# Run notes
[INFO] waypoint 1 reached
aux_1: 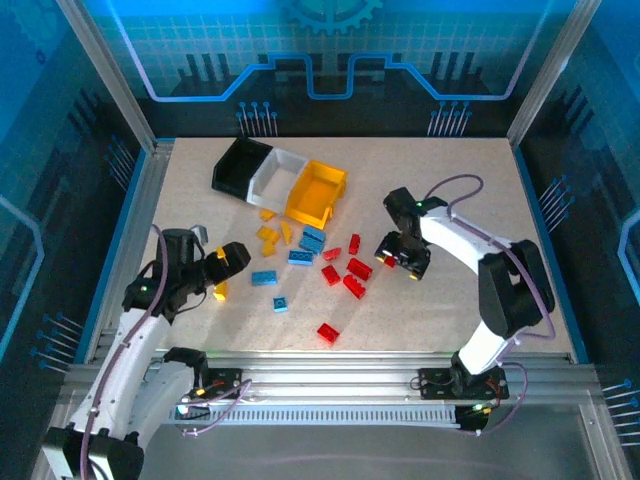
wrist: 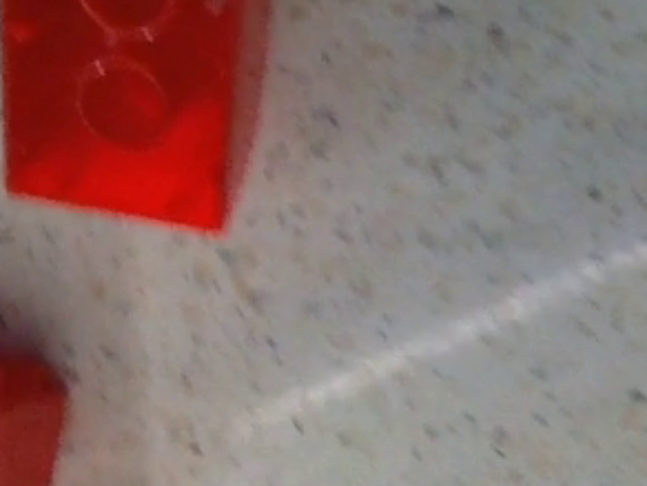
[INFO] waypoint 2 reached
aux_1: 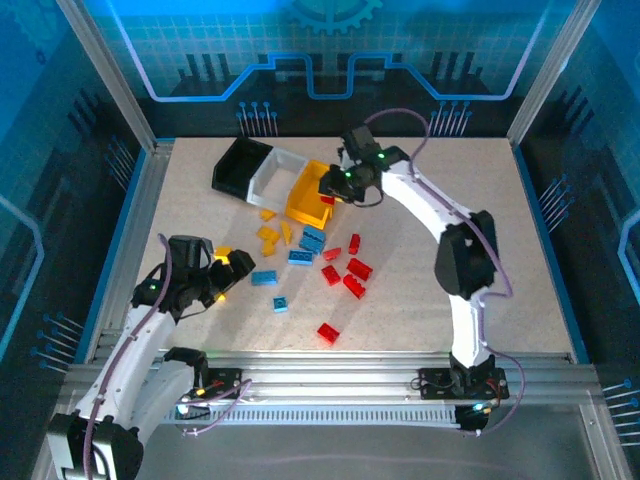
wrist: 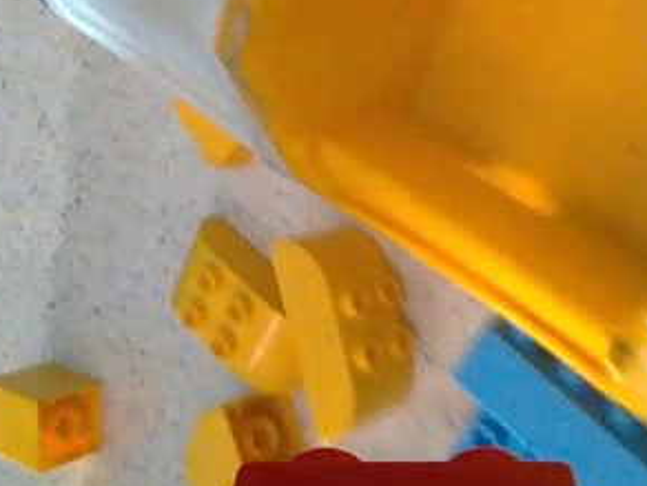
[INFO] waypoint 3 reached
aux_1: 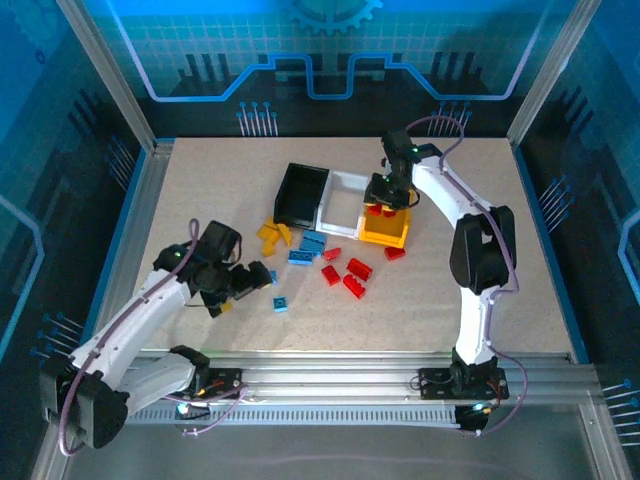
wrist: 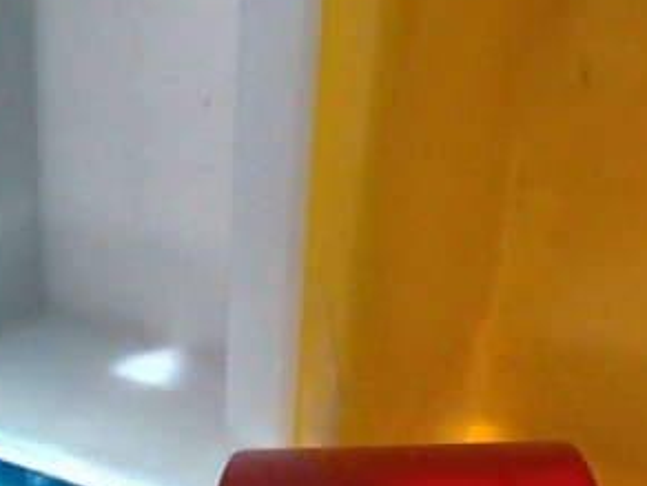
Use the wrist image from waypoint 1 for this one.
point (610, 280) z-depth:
14 cm
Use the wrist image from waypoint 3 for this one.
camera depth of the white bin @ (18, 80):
21 cm
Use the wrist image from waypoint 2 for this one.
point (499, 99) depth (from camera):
24 cm
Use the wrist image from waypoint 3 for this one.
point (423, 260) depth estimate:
14 cm
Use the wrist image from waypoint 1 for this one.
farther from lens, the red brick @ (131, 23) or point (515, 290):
point (515, 290)
